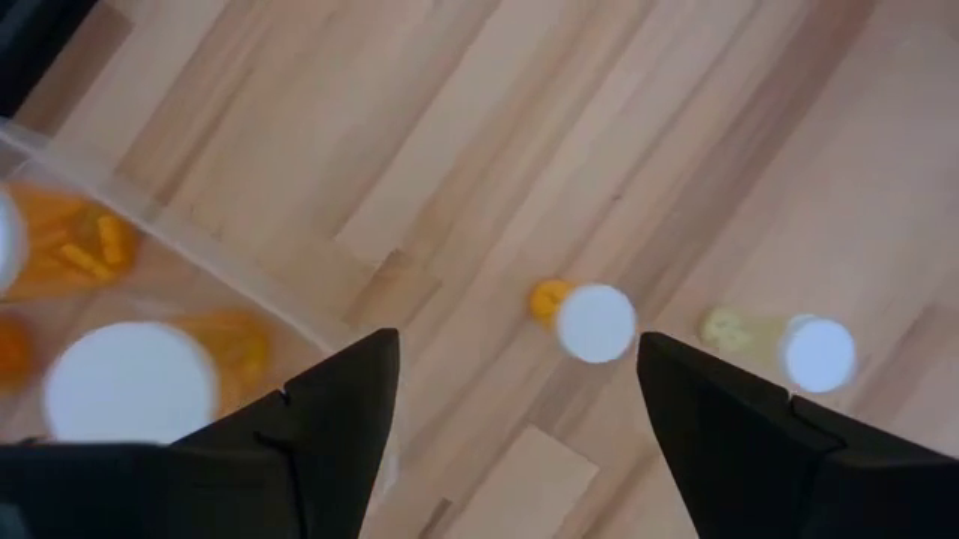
Compared with the jaws, the wide white cap at 817,345 is off to the right.
The forward offset of the wide white cap at 817,345 from the gripper's fingertips along the gripper's axis is 0.053 m.
